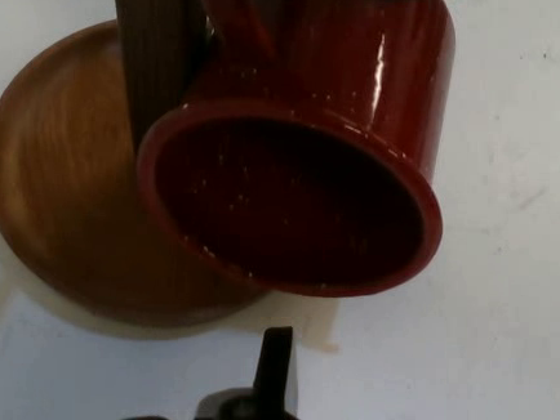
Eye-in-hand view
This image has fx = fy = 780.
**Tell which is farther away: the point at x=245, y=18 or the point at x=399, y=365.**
The point at x=399, y=365

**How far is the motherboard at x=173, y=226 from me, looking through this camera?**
Not in view

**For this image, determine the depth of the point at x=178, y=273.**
Approximately 31.3 cm

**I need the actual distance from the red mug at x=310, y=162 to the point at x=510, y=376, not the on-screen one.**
Approximately 12.1 cm

